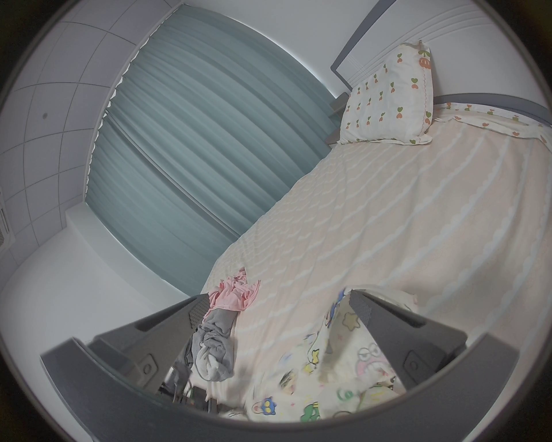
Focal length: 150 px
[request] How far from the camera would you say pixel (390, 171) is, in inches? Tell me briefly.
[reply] The camera is separated from pixel (390, 171) by 14.2 in.
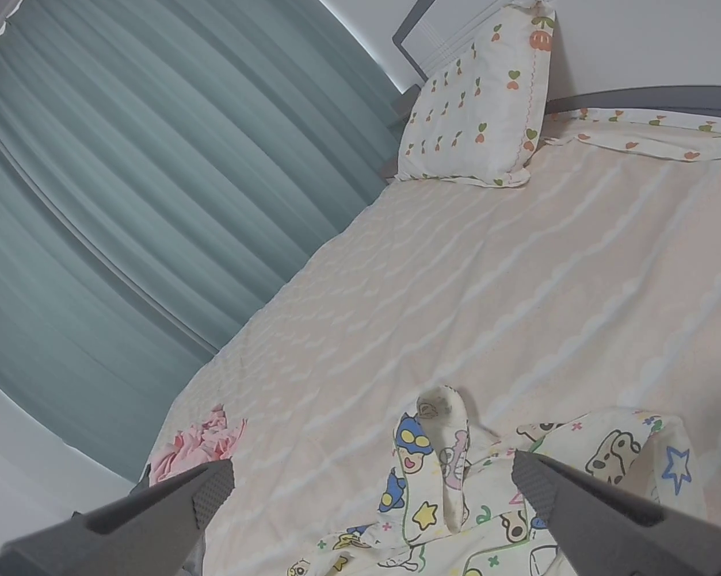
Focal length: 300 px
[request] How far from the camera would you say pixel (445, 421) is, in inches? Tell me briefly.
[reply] The camera is separated from pixel (445, 421) by 9.9 in.
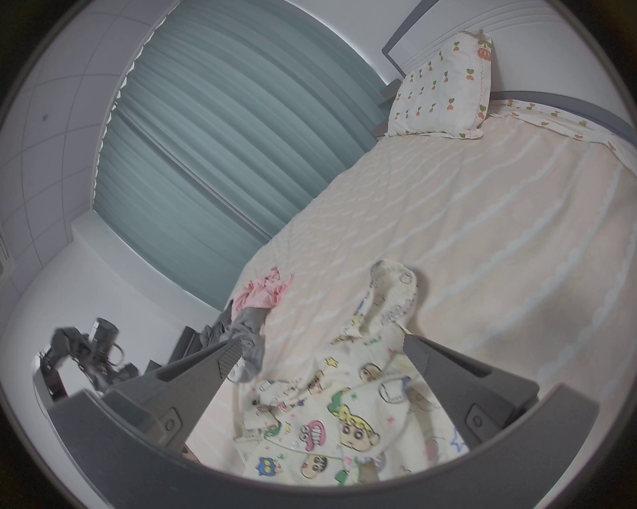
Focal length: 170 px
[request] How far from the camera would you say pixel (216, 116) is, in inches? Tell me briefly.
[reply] The camera is separated from pixel (216, 116) by 40.6 in.
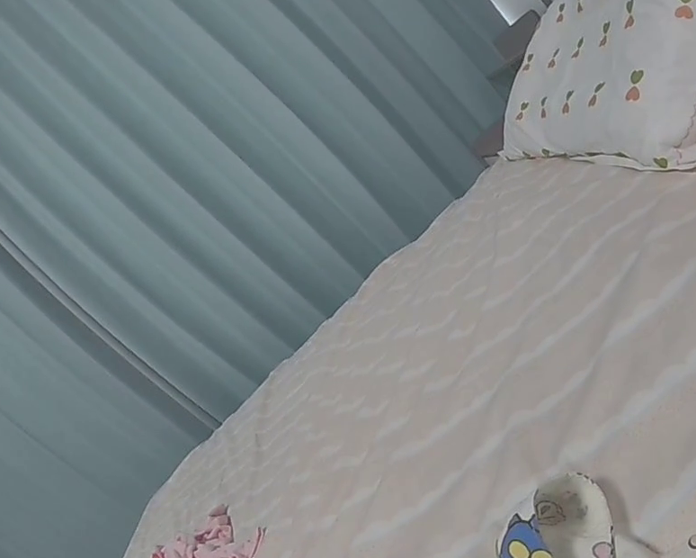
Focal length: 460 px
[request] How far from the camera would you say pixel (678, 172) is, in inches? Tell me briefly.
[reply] The camera is separated from pixel (678, 172) by 18.3 in.
